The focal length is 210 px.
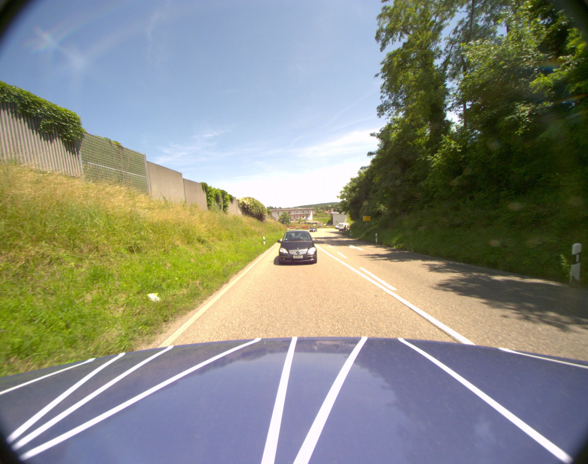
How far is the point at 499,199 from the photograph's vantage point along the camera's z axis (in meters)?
10.3

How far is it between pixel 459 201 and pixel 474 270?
694 cm

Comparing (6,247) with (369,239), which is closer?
(6,247)

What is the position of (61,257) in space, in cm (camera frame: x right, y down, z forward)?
(-482, 48, 426)

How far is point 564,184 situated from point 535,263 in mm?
3118

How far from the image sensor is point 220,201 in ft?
95.6

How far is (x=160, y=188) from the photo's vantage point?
671 inches

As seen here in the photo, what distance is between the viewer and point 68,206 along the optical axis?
5.17m

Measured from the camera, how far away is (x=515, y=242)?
305 inches

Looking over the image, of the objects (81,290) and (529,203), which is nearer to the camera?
(81,290)

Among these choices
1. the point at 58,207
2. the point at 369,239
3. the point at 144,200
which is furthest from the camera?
the point at 369,239

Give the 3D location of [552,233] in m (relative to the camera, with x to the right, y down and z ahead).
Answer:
(8.62, -0.02, 6.91)

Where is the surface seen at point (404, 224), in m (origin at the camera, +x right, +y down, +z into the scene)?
(9.75, -0.86, 18.39)

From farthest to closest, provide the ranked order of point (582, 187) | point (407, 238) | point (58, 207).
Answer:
point (407, 238), point (582, 187), point (58, 207)

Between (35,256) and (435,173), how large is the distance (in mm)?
17523

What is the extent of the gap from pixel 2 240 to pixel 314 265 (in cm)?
861

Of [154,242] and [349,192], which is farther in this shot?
[349,192]

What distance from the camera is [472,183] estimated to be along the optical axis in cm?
1202

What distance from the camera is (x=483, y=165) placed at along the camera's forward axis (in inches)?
419

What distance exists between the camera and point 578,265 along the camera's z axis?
5.48m

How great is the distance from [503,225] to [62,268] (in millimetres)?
14299

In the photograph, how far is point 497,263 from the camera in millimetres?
7538

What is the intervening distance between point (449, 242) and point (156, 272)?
13.4m
